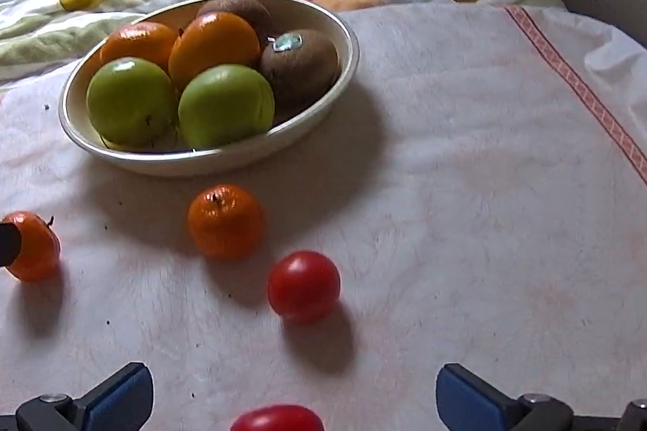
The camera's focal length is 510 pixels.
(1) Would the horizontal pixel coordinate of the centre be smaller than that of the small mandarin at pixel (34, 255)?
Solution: No.
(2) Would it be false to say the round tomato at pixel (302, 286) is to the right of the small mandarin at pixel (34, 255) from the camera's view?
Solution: No.
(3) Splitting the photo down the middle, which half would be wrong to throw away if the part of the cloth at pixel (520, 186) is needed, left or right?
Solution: Right.
